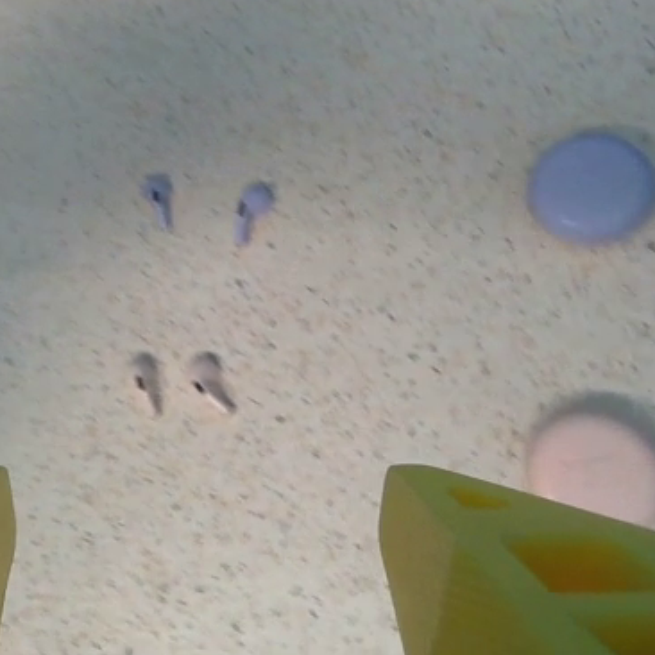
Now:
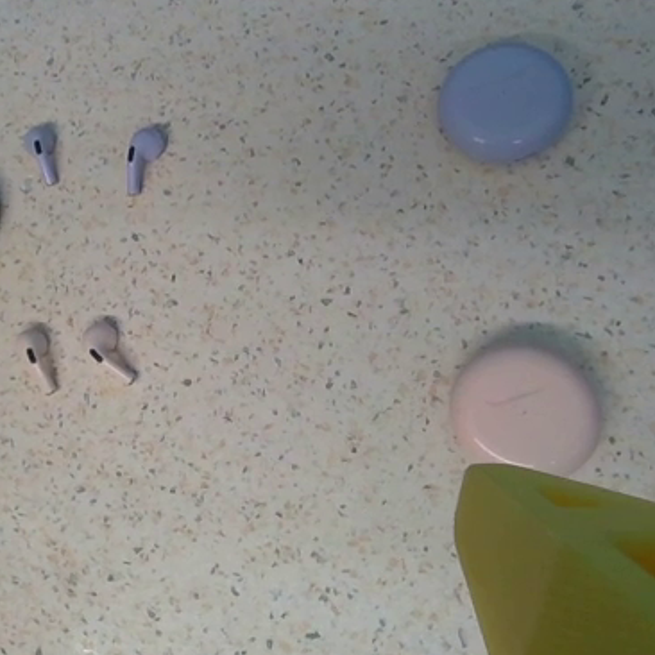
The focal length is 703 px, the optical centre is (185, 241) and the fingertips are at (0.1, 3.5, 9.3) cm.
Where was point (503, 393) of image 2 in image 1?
[576, 454]
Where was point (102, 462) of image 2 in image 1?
[198, 484]
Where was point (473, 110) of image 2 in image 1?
[561, 193]
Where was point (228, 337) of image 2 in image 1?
[320, 381]
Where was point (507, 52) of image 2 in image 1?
[595, 143]
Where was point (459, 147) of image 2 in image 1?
[545, 226]
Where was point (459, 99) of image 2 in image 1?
[548, 182]
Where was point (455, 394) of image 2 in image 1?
[530, 452]
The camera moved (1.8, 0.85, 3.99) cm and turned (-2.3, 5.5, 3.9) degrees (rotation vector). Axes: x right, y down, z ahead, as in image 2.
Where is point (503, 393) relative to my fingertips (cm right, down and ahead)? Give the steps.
Match in image 1: (576, 454)
Lens distortion: small
Without the rotation = (576, 454) rotated by (2.3, -5.5, -3.9) degrees = (500, 391)
Shift in x = 500 - 503 = -3 px, too small to triangulate
Depth ≈ 24.7 cm
Right of the camera = (x - centre x) * depth / focal length = (503 - 185) * 24.7 / 703 = 11.2 cm
Down from the camera = (y - centre y) * depth / focal length = (393 - 241) * 24.7 / 703 = 5.3 cm
From the fingertips = (right, down, depth) - fingertips = (11.2, 5.3, 24.7) - (0.1, 3.5, 9.3) = (11.1, 1.8, 15.4) cm
Is that point where the fingertips would close? no
